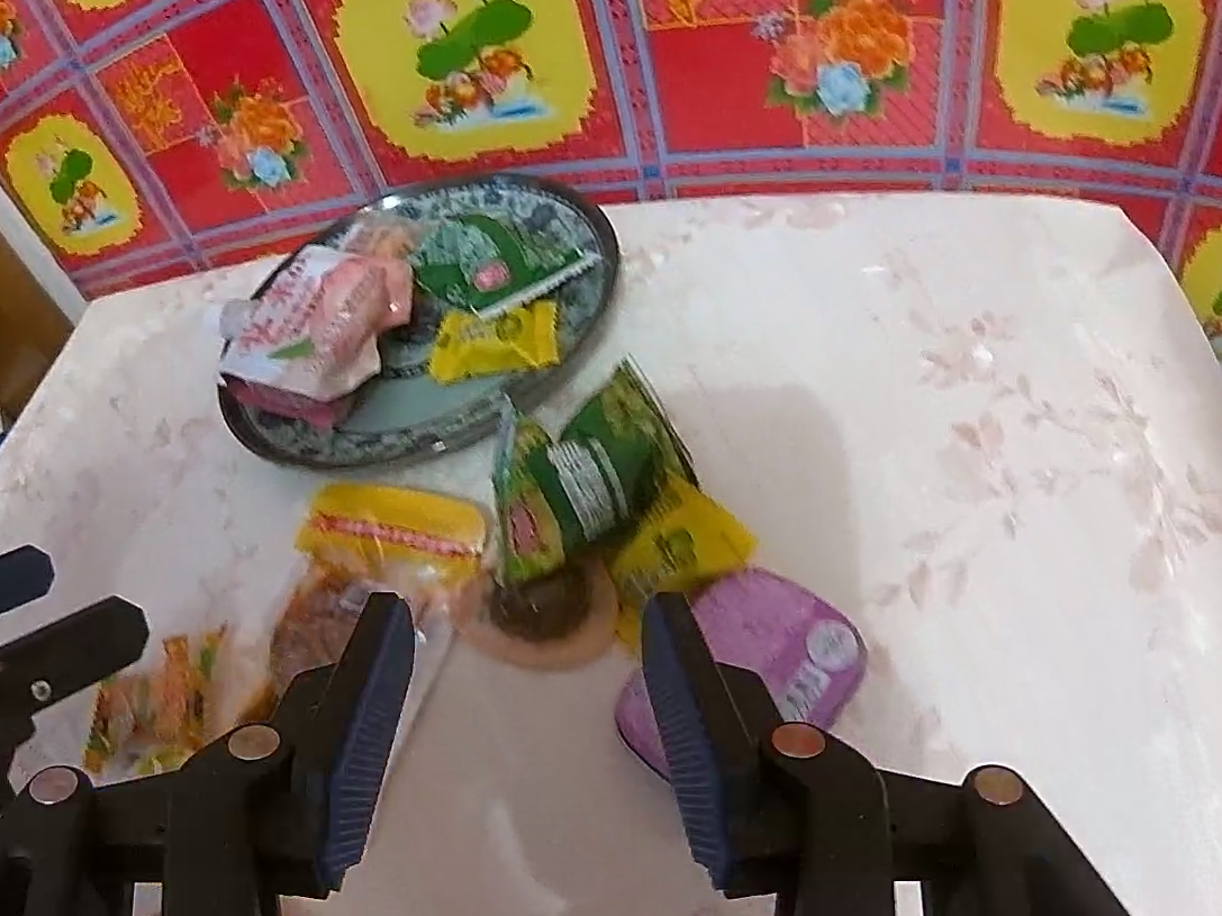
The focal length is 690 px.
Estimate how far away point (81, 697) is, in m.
0.213
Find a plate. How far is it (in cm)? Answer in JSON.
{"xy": [407, 415], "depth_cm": 25.0}
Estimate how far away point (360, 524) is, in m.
0.220
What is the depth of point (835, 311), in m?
0.231
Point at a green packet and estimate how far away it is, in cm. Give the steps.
Pixel: (582, 486)
Endpoints: (497, 502), (660, 409)
Span in pixels = √((660 − 497)² + (502 − 409)²) = 188 px
Real span ≈ 5.1 cm
Distance from the camera = focal length × real span / span in pixels = 690 × 5.1 / 188 = 18.7 cm
